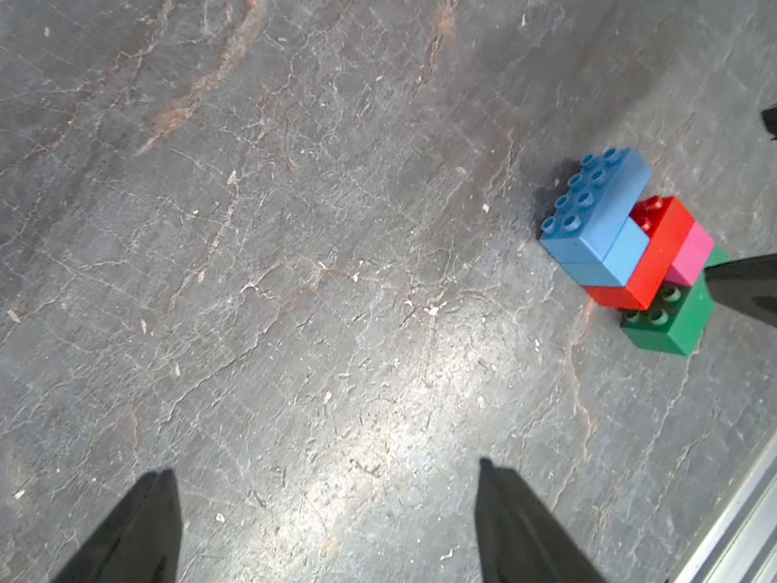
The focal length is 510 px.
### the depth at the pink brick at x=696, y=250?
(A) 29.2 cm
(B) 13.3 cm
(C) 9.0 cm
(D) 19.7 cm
A

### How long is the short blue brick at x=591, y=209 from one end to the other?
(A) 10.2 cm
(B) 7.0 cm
B

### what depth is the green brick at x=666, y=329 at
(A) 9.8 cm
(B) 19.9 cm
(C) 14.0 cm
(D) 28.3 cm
D

